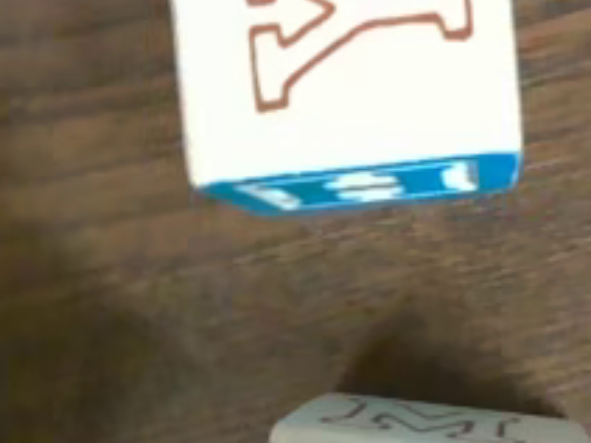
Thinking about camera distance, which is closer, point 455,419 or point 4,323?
point 455,419

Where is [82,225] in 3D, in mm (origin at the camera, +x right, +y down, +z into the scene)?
(-27, 1, 122)

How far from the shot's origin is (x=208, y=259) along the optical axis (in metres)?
0.118

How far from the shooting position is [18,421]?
4.78 inches

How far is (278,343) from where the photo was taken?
115 millimetres

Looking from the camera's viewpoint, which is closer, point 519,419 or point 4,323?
point 519,419

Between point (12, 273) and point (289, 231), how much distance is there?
0.122ft

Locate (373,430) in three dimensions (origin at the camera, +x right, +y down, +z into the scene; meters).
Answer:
(0.007, 0.019, 0.083)

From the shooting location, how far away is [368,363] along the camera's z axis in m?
0.113

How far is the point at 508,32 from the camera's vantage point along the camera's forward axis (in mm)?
82

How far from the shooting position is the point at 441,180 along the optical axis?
97mm

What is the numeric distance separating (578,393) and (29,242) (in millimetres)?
73

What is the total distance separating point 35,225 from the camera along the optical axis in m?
0.123

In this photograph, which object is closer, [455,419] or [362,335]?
[455,419]

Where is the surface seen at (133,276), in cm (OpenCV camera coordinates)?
(-2.0, 0.7, 12.0)

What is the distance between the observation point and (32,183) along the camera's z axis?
4.88 inches

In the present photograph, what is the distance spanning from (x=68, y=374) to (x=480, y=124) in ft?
0.219

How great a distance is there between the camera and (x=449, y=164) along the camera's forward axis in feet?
0.283

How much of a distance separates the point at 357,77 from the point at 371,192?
0.064ft

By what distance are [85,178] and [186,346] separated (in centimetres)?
2.5
